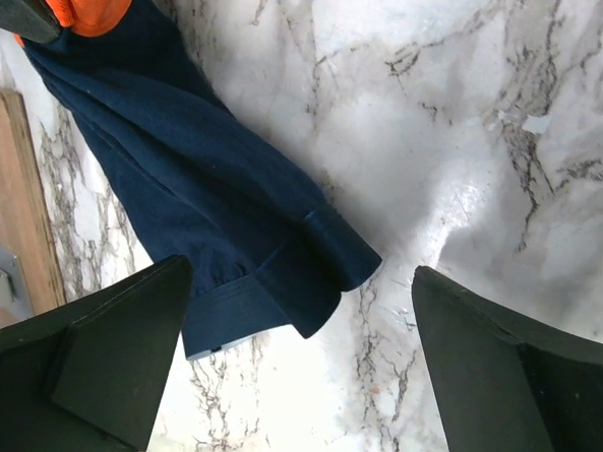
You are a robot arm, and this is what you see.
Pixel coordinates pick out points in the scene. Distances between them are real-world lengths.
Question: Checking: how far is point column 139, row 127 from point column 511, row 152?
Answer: about 14.1 centimetres

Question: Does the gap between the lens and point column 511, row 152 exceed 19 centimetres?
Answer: no

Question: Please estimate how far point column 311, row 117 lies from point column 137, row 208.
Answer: about 13.0 centimetres

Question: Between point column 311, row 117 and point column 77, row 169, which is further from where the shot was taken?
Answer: point column 77, row 169

